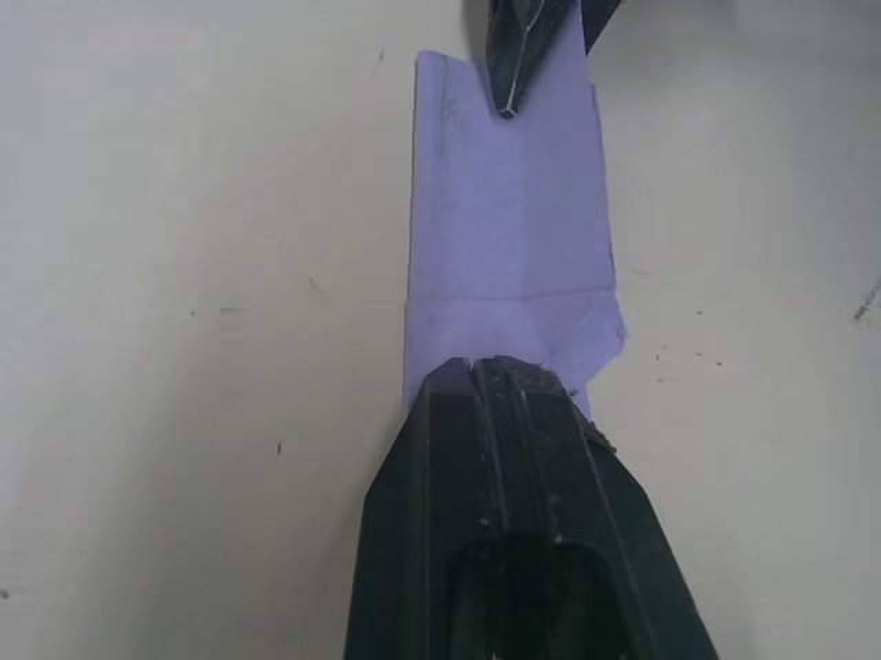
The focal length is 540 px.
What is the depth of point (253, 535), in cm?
9.4
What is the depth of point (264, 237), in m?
0.115
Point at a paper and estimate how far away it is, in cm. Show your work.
Pixel: (512, 268)
Opposite edges: (414, 204), (606, 212)
Apparent span = √((606 − 414)² + (212 − 204)²) = 192 px
True span ≈ 4.1 cm
Depth = focal length × true span ÷ apparent span = 540 × 4.1 ÷ 192 = 11.5 cm
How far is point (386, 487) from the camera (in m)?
0.068
